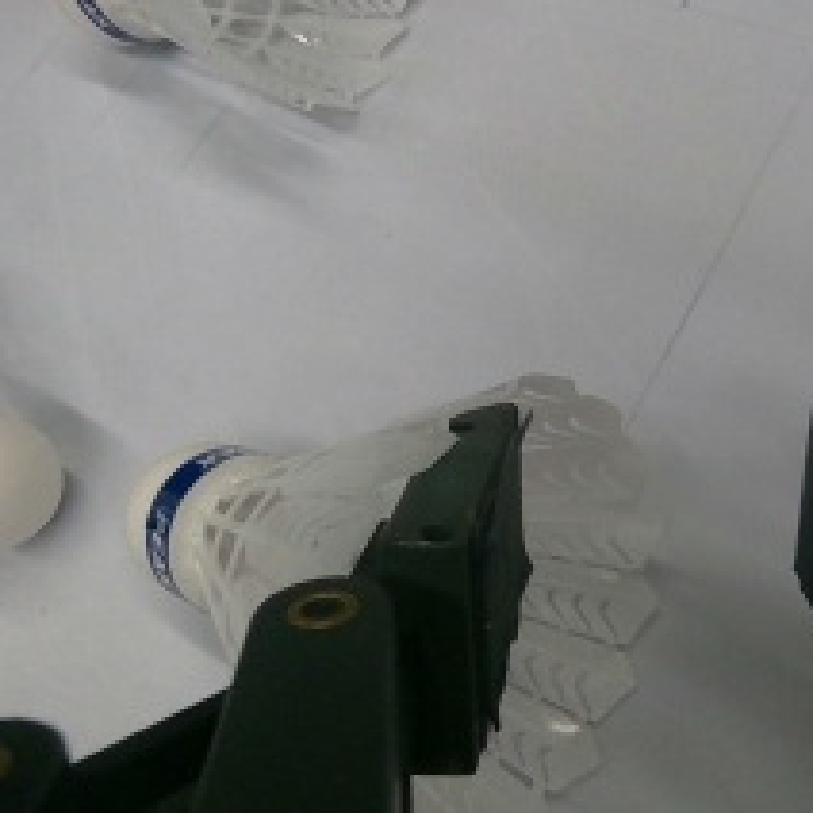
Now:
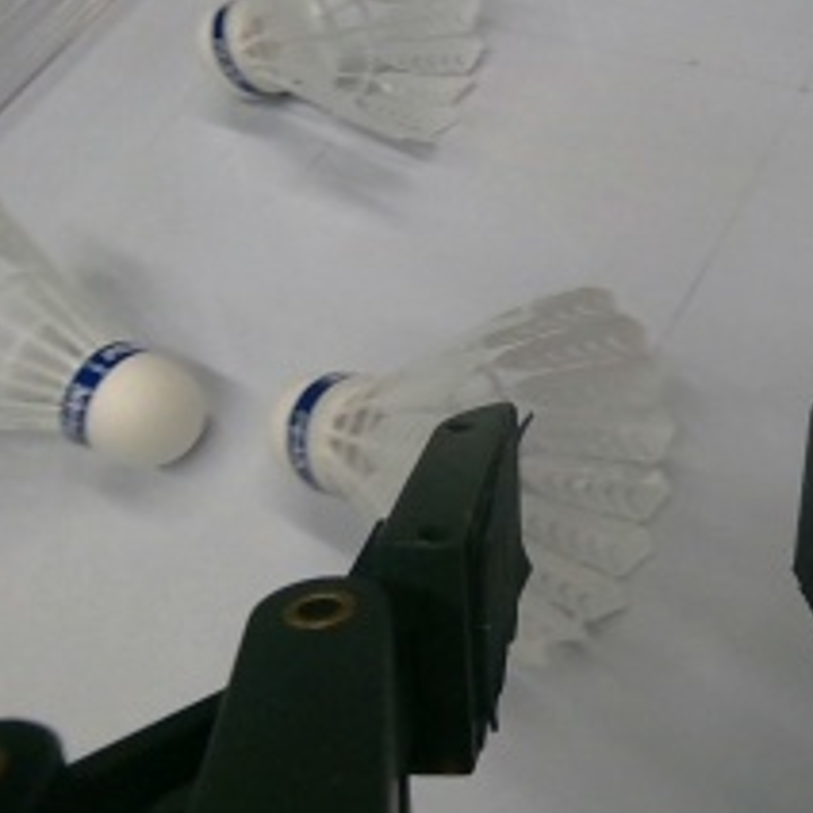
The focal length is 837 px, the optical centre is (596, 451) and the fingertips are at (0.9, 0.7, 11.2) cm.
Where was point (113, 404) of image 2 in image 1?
out of view
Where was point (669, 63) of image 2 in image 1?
[655, 3]
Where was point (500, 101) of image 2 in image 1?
[440, 53]
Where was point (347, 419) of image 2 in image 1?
[233, 503]
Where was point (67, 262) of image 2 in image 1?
out of view
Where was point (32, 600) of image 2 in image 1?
out of view
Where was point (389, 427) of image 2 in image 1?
[286, 514]
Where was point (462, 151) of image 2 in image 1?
[391, 120]
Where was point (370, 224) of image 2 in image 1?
[275, 218]
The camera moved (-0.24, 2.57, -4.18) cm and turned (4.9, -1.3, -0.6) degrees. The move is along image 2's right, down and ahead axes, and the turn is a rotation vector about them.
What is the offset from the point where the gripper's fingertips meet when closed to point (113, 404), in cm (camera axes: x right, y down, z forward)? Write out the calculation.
Match in image 1: out of view, so can't triangulate
Estimated depth ≈ 17.8 cm
Right of the camera = (x - centre x) * depth / focal length = (113 - 596) * 17.8 / 837 = -10.3 cm
Down from the camera = (y - centre y) * depth / focal length = (404 - 451) * 17.8 / 837 = -1.0 cm
From the fingertips = (right, down, depth) - fingertips = (-10.3, -1.0, 17.8) - (0.9, 0.7, 11.2) = (-11.2, -1.7, 6.6) cm
Would closing now pinch that exact spot? no
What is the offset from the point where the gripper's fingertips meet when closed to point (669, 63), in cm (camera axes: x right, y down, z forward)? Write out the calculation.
Match in image 1: (655, 3)
Lens distortion: small
Without the rotation = (655, 3) rotated by (-4.9, 1.3, 0.6) degrees = (676, 91)
Disparity in y = 91 - 63 = 28 px
Pixels from centre = 91 - 451 = -360 px
Depth = (focal length * move down - pixels from centre * move ahead) / disparity = (837 * 2.57 - (-360) * (-4.18)) / 28 = (2151.09 - 1504.8) / 28 = 646.29 / 28 = 23.1 cm
Right of the camera = (x - centre x) * depth / focal length = (669 - 596) * 23.1 / 837 = 2.0 cm
Down from the camera = (y - centre y) * depth / focal length = (63 - 451) * 23.1 / 837 = -10.7 cm
From the fingertips = (right, down, depth) - fingertips = (2.0, -10.7, 23.1) - (0.9, 0.7, 11.2) = (1.1, -11.4, 11.9) cm
Would closing now pinch that exact spot? no
